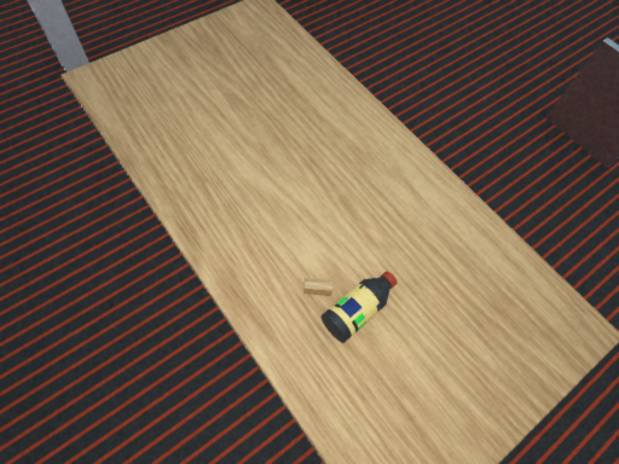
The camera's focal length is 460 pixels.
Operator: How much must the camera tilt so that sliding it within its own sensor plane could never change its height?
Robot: about 28°
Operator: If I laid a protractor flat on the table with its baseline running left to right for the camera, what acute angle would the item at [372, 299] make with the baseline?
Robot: about 42°
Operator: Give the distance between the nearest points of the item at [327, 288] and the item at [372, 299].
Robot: about 2 cm
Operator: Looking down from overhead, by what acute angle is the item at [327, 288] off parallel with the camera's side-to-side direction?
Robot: about 4°
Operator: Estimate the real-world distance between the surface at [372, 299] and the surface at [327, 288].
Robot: about 9 cm
